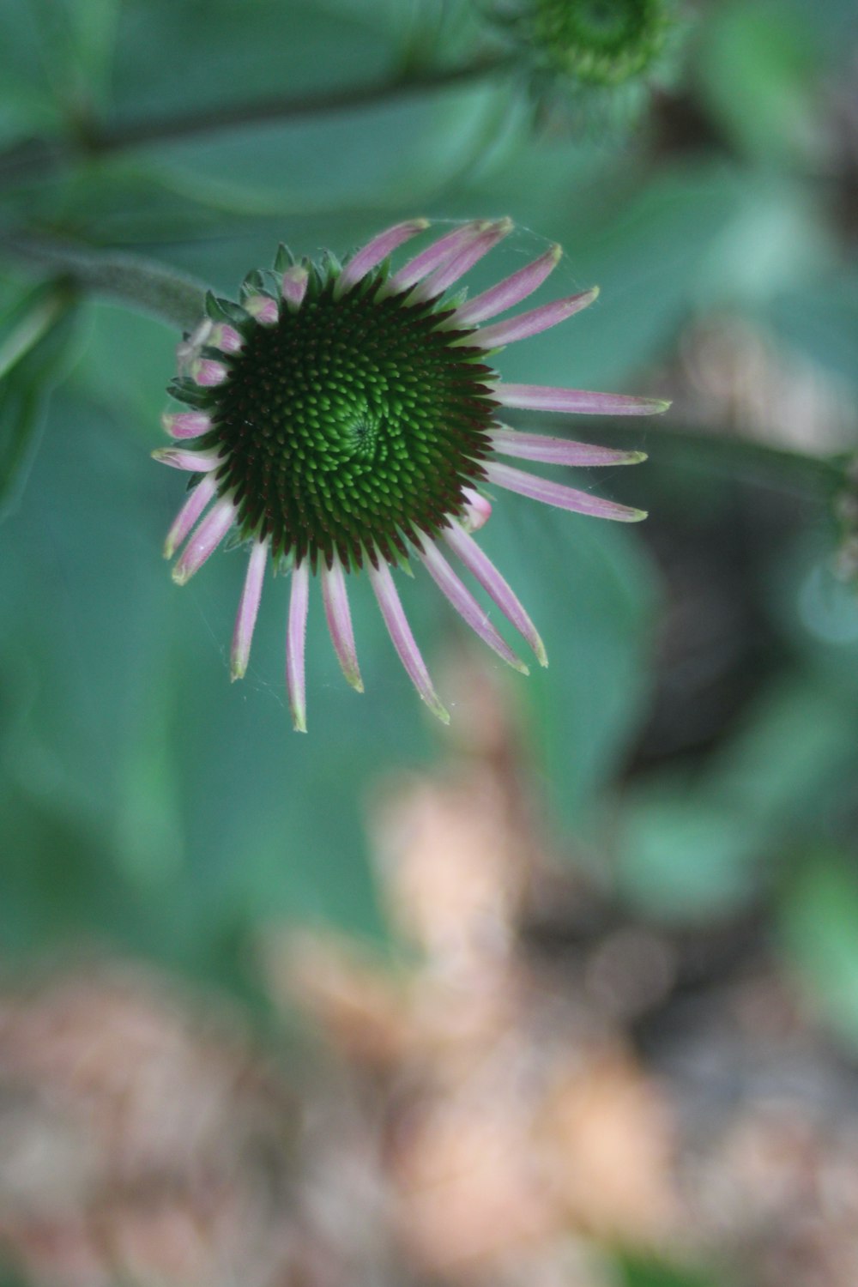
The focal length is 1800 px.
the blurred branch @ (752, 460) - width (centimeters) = 0.4
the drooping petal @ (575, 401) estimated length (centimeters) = 1.4
